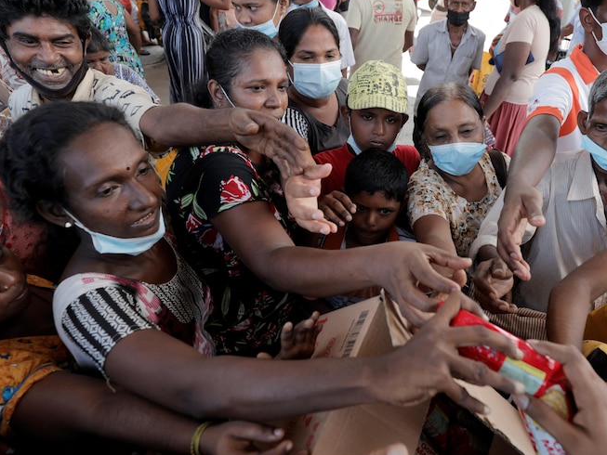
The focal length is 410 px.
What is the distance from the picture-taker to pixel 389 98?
6.44ft

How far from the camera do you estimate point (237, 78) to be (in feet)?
5.23

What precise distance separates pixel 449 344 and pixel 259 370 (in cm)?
38

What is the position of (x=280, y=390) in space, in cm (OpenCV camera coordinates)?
(-4, 32, 83)

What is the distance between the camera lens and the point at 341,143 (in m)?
2.45

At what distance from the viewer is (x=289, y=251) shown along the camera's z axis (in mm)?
1102

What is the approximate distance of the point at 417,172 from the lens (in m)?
1.93

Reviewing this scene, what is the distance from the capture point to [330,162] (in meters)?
2.07

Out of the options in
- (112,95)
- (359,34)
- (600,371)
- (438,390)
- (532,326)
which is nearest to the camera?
(438,390)

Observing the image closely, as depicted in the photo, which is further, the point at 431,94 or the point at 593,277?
the point at 431,94

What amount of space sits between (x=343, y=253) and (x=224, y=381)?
41 cm

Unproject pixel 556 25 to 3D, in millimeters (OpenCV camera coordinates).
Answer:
(2207, -1766, 3446)

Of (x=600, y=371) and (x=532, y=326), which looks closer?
(x=600, y=371)

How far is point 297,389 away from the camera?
0.82 metres

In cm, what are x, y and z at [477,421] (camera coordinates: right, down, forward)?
(50, 56, 120)

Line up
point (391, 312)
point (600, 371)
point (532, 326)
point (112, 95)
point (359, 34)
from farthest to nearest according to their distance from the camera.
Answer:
point (359, 34) > point (112, 95) > point (532, 326) > point (600, 371) > point (391, 312)

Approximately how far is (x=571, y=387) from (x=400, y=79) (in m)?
1.69

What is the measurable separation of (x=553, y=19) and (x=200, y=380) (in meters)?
4.03

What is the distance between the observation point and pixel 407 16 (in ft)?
13.4

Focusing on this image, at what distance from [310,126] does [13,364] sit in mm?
1689

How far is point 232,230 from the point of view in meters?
1.19

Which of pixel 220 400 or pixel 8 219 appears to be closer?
pixel 220 400

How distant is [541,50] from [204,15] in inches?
165
